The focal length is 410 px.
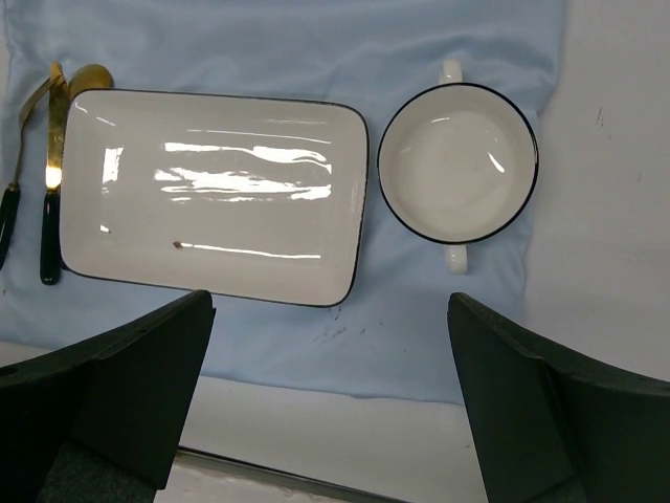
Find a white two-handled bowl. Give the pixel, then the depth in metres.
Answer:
(458, 162), 0.311 metres

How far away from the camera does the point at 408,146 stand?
0.308 meters

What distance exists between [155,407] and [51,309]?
34.1 centimetres

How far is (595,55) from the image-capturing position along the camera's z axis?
0.306 m

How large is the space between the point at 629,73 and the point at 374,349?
11.30 inches

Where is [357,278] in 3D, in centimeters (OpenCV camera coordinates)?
(1.1, 2.4, 33.4)

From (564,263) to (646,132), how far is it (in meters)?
0.114

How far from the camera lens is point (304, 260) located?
32.2 cm

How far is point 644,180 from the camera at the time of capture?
0.307 m

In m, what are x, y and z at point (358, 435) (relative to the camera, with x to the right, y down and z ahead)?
(0.012, 0.159, 0.347)

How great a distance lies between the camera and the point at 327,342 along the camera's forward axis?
1.120ft

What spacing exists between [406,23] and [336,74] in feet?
0.213

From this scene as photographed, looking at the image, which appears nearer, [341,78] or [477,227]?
[477,227]

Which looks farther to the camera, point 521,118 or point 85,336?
point 85,336

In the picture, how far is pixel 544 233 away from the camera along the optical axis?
318mm

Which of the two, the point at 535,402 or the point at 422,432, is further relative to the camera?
the point at 422,432

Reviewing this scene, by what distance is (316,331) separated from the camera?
1.122ft

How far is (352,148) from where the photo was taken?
30.6 cm
